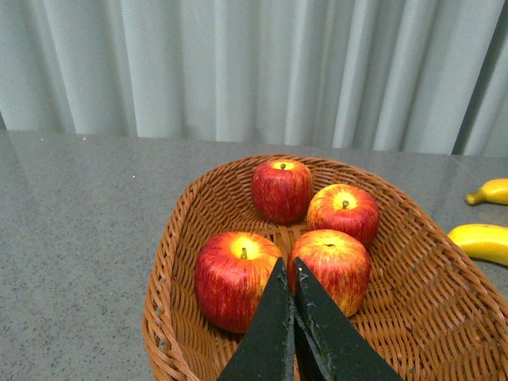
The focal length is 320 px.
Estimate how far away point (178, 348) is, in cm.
17.1
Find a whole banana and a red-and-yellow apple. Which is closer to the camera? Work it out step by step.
Whole banana: pixel (482, 241), depth ≈ 33.6 cm
Red-and-yellow apple: pixel (337, 258), depth ≈ 23.1 cm
Comparison: 23.1 < 33.6
Closer to the camera: red-and-yellow apple
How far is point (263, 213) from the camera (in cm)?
35.8
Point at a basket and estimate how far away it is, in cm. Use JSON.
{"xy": [432, 315], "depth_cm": 24.2}
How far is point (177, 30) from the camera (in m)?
0.588
